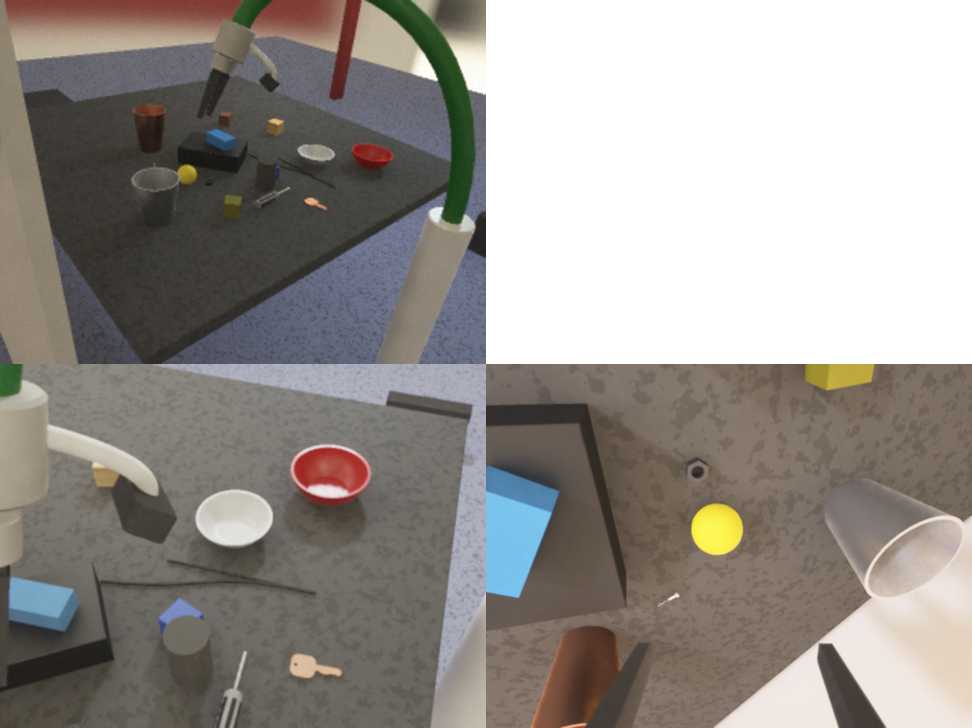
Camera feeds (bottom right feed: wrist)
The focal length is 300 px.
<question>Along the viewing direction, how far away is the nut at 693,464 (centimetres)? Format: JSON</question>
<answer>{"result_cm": 22.8}</answer>
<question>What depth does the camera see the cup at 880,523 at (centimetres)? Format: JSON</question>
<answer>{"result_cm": 23.2}</answer>
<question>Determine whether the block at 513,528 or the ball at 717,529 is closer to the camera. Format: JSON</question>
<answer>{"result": "block"}</answer>
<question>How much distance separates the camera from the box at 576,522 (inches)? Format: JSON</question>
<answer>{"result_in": 7.6}</answer>
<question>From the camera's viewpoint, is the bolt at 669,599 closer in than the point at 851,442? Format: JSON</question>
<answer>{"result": false}</answer>
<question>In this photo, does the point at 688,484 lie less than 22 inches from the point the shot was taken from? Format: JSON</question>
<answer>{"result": true}</answer>
